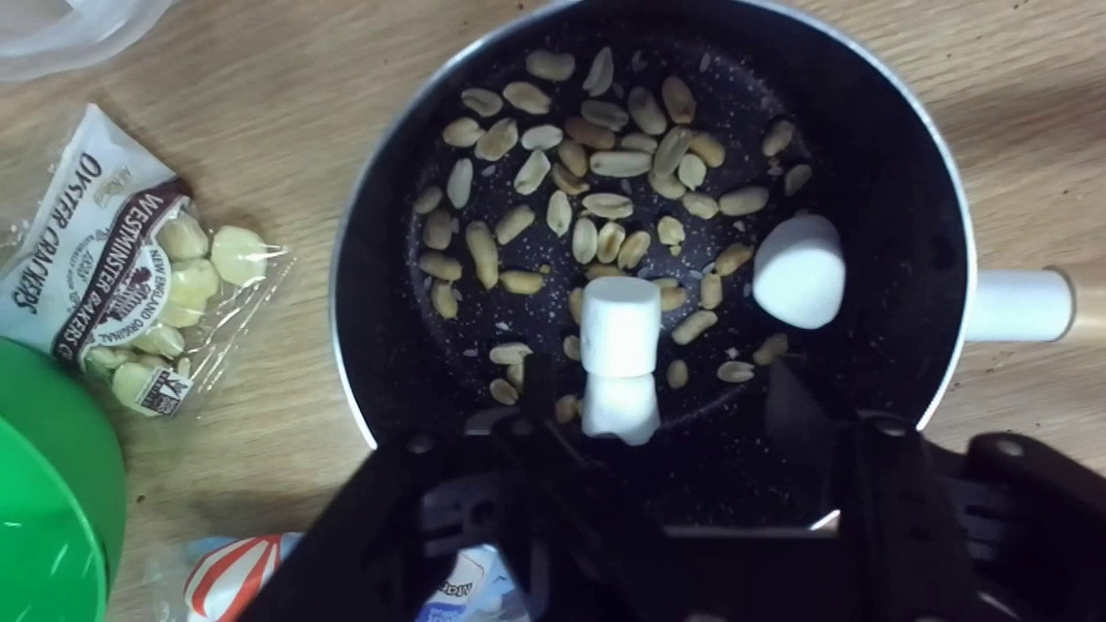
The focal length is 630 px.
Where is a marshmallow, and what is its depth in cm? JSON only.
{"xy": [800, 262], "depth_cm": 19.3}
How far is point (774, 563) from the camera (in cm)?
9.0
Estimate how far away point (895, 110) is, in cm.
14.3
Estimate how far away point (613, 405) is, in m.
0.22
